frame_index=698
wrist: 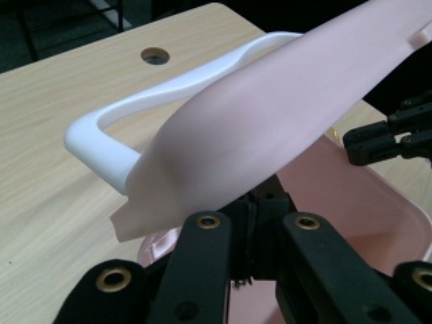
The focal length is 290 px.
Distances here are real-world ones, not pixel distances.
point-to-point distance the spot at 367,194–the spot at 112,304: 289 mm
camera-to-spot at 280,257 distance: 79 mm
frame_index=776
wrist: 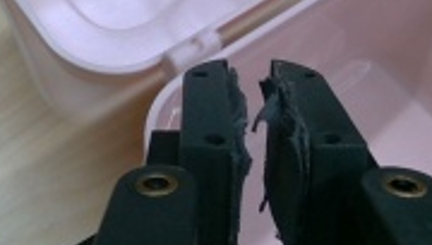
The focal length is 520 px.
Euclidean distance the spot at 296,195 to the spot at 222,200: 12 mm
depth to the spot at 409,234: 64 mm
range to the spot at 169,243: 63 mm
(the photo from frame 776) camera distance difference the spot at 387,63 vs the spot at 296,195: 258 mm
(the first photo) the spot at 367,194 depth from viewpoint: 287 mm
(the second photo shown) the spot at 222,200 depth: 84 mm
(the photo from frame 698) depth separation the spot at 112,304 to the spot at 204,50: 494 mm
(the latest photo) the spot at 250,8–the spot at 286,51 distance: 37 mm
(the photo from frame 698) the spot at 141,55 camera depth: 503 mm
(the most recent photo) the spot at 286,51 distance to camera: 226 mm
